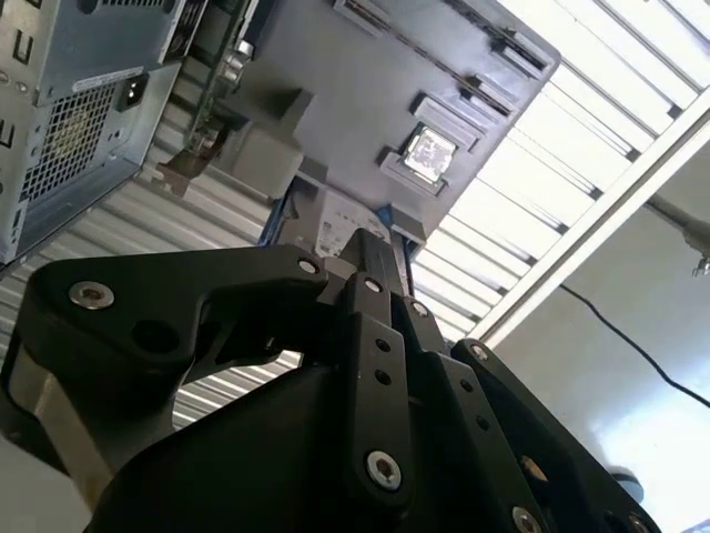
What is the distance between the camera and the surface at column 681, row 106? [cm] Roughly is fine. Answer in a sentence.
The distance between the lens and the surface at column 681, row 106 is 33 centimeters.
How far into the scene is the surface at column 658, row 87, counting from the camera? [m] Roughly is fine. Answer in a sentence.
The surface at column 658, row 87 sits 0.33 meters from the camera.
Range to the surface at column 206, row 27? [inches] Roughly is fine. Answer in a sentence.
In this image, the depth of the surface at column 206, row 27 is roughly 12 inches.
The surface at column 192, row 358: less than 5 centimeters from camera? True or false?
false
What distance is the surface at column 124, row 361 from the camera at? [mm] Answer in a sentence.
The z-distance from the camera to the surface at column 124, row 361 is 64 millimeters.
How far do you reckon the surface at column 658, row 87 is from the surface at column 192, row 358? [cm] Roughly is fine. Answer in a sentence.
A string stretched from the surface at column 658, row 87 to the surface at column 192, row 358 would measure 39 centimeters.
